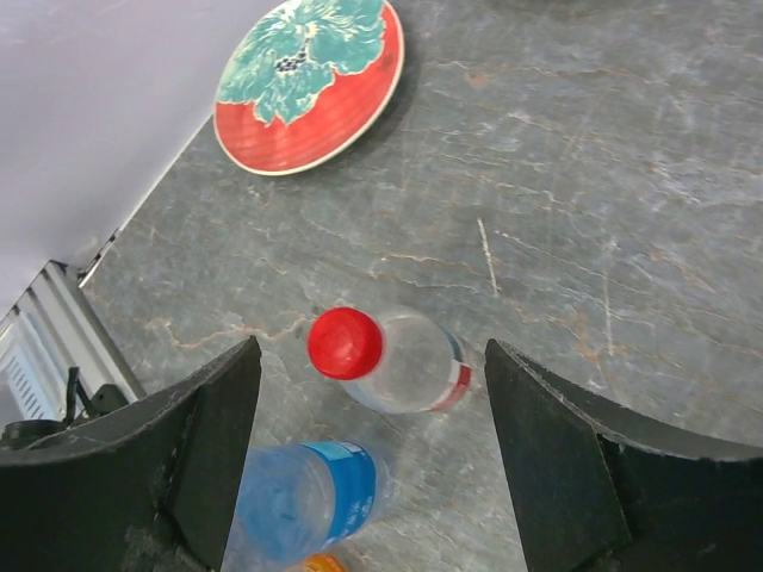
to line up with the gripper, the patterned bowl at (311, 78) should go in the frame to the right.
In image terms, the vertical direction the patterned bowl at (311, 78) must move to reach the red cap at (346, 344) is down.
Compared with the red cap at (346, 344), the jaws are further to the right in the image.
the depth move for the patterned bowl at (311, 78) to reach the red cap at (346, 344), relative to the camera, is closer
